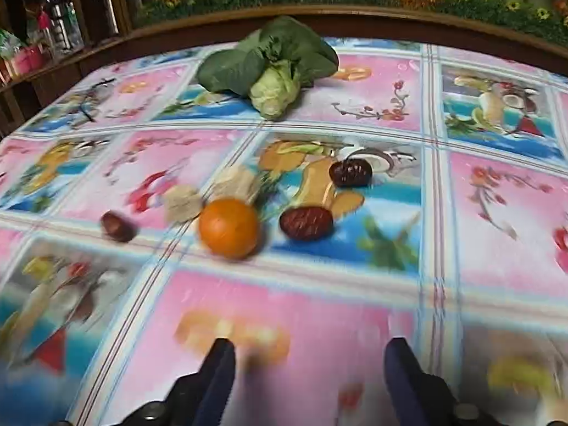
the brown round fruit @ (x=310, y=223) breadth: 2 centimeters
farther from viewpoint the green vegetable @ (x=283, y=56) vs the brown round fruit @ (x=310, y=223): the green vegetable
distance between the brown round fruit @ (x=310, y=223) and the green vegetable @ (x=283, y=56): 19 centimeters
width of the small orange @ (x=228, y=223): 3 centimeters
